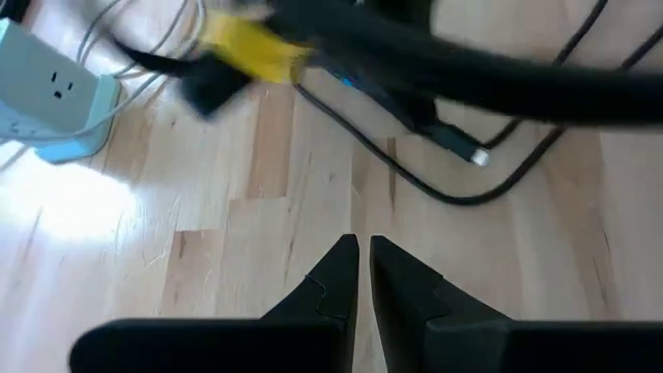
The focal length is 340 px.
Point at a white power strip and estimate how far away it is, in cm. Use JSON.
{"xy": [56, 97], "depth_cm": 26.5}
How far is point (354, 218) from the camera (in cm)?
20.0
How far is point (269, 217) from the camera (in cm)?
21.8
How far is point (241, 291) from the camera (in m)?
0.207
